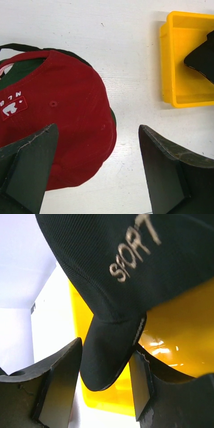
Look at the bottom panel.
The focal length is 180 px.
Input: which is nearer, the black brim near (x=107, y=356) or the spot at pixel (x=130, y=249)
Output: the spot at pixel (x=130, y=249)
Input: From this vantage point, how far off is the spot at pixel (x=180, y=366)? A rough figure will do. Spell it out.
Output: two hundred four millimetres
Input: What's the range from the camera to the spot at pixel (x=24, y=309)? A rough figure will do. Spell it out.
Output: nine hundred sixty millimetres
